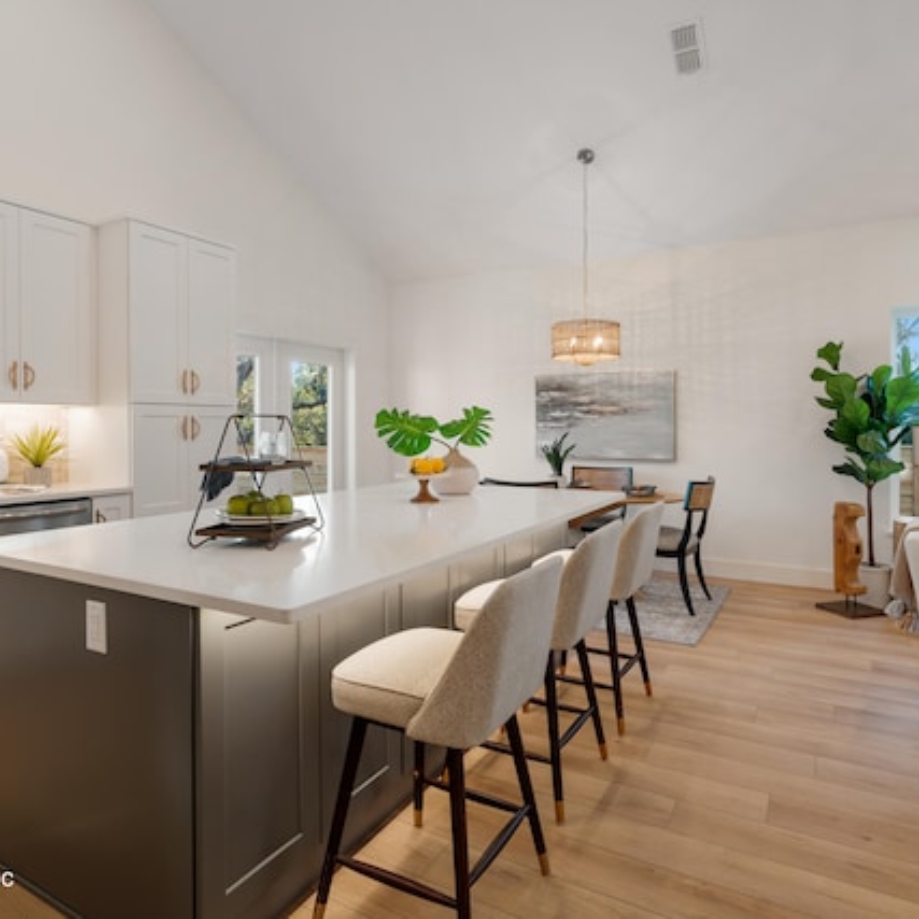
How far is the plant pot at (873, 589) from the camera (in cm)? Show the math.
Edges: (881, 563), (881, 610)
True span: about 31.2 cm
Span in the image = 610 - 563 = 47 px
Focal length: about 690 px
Depth = focal length * true span / span in the image = 690 * 31.2 / 47 = 458.0 cm
